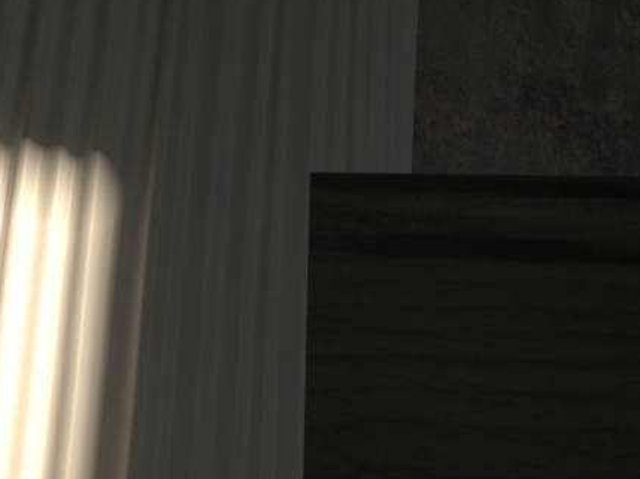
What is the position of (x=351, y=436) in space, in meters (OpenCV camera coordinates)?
(0.01, 0.06, 0.40)

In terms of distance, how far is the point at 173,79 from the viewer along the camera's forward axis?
7.97 meters

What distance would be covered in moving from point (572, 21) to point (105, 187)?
3.68 metres

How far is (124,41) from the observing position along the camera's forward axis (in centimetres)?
792

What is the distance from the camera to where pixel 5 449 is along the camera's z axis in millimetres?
6931

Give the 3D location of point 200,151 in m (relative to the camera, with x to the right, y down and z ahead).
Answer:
(-0.69, -0.51, 7.86)

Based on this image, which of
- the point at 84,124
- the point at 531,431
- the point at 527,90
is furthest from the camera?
the point at 527,90

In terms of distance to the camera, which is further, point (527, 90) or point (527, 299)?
point (527, 90)

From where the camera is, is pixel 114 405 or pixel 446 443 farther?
pixel 114 405

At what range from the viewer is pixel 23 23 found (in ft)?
25.6

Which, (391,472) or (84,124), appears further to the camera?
(84,124)

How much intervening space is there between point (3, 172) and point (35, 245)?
0.46 metres

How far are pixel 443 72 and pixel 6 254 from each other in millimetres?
3180

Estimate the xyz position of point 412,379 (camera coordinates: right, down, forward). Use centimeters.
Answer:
(3, 4, 40)

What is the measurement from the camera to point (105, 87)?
7.75 m

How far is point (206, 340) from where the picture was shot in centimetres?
746

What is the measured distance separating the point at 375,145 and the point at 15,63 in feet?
7.10

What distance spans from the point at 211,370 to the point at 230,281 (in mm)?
553

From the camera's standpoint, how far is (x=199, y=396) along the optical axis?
24.0 ft

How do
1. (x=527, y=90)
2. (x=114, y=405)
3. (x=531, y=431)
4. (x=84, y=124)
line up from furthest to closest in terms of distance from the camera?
(x=527, y=90) > (x=84, y=124) > (x=114, y=405) > (x=531, y=431)

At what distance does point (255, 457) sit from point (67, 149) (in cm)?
202

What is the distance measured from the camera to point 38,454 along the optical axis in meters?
6.99

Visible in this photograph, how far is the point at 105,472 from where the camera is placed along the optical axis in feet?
23.2
